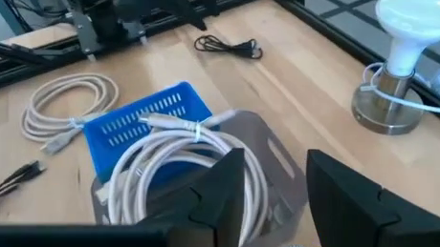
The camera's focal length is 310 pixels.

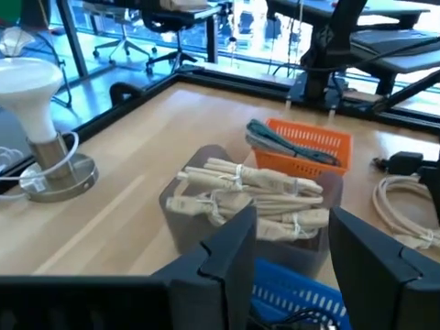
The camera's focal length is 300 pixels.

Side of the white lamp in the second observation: left.
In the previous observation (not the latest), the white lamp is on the right.
